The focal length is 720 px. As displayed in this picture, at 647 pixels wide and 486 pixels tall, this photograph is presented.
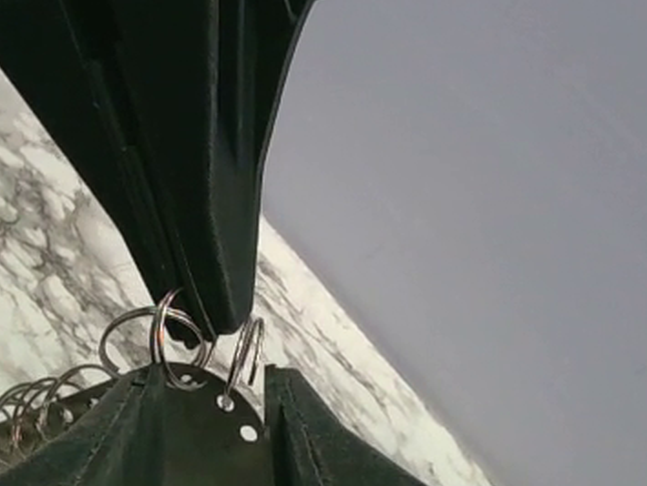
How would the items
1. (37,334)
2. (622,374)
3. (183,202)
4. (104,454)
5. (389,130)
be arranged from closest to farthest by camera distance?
(104,454)
(183,202)
(37,334)
(622,374)
(389,130)

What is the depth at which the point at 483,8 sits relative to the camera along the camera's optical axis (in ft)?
2.221

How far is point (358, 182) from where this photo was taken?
74.5cm

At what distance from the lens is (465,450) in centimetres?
71.1

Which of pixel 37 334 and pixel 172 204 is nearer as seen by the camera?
pixel 172 204

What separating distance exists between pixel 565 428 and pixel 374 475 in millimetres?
661

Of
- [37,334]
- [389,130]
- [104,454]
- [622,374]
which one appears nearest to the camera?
[104,454]

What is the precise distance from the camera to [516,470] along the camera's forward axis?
0.713 m

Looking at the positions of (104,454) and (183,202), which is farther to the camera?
(183,202)

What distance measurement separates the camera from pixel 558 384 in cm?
68.9

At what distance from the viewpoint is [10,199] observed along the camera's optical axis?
49.4cm

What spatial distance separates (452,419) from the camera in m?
0.732

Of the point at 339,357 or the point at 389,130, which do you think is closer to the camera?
the point at 339,357

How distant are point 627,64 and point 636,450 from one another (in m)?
0.340

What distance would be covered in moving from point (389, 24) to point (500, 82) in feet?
0.399

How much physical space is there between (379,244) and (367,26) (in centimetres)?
21.5

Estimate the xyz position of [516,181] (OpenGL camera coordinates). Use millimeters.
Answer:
(175, 56, -683)

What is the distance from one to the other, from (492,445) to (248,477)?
613 millimetres

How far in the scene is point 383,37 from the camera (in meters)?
0.717

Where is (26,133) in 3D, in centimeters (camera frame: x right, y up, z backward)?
(-24.4, 9.0, -56.9)

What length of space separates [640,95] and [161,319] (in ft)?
1.921

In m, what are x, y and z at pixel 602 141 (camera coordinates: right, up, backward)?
(0.238, 0.087, -0.651)

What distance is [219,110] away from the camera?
0.160 meters
